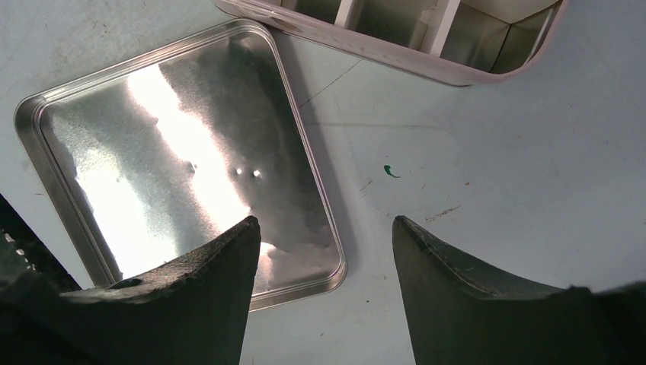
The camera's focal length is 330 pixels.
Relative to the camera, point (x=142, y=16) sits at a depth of 8 inches.
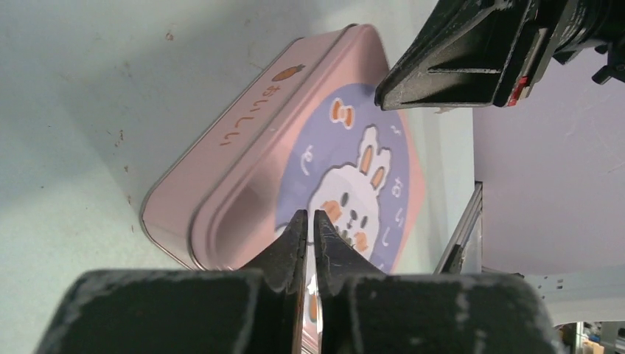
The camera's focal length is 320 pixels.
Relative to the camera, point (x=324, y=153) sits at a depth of 7 inches.
